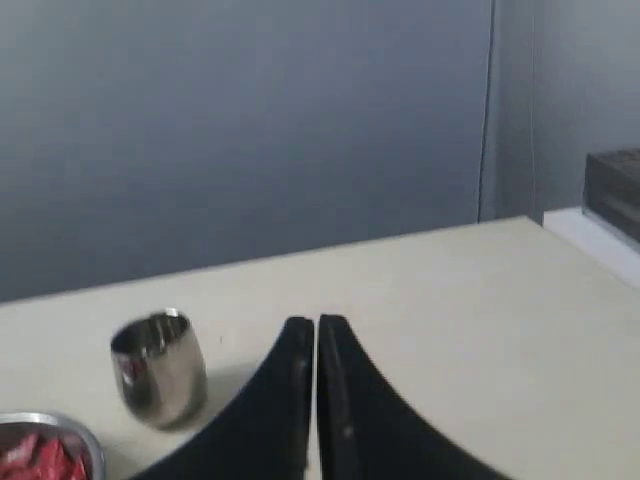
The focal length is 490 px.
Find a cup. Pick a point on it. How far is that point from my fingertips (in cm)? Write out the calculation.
Where the fingertips would meet: at (316, 349), depth: about 12.0 cm
Cup: at (156, 355), depth: about 39.8 cm
Ahead = object depth - fingertip depth = 39.8 - 12.0 = 27.8 cm
Right of the fingertips: about -12.9 cm
Down from the fingertips: about 7.8 cm
Straight-line distance = sqrt(ahead^2 + right^2 + down^2) = sqrt(27.8^2 + (-12.9)^2 + 7.8^2) = 31.6 cm
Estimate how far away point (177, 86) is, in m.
0.786
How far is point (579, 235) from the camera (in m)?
0.631
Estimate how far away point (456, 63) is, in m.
0.878
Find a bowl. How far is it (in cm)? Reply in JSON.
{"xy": [81, 444], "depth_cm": 38.0}
